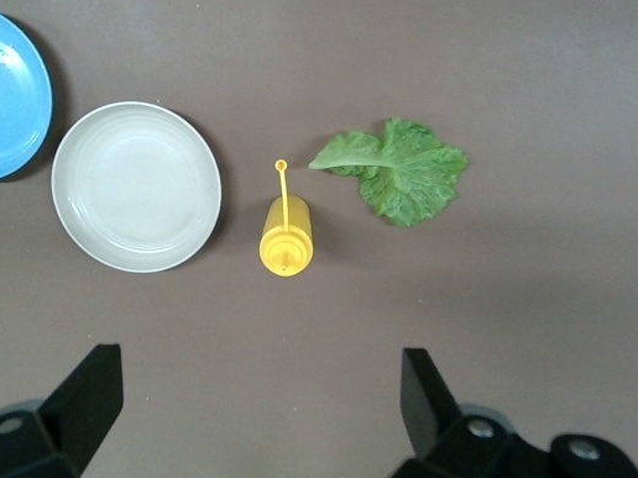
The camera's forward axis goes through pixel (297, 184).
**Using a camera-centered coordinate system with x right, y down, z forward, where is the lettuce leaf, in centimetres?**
(12.0, -1.7, 53.1)

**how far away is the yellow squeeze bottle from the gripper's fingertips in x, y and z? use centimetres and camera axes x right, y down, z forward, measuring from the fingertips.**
(0.2, -1.0, 25.3)

